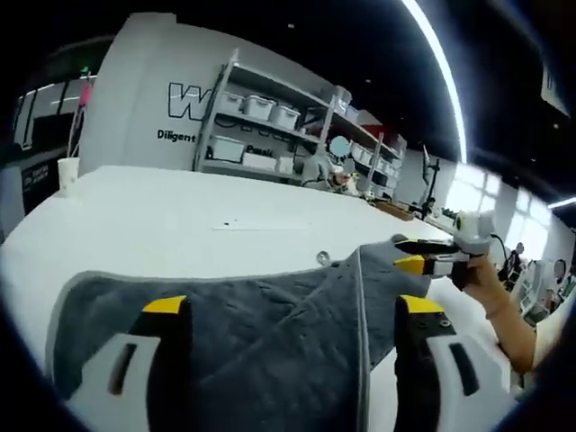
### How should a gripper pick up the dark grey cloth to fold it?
Pinch an edge or corner and lift gently

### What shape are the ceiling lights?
Long, thin strips

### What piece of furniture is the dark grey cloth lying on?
A white table

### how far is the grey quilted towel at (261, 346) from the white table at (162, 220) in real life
0.279 m

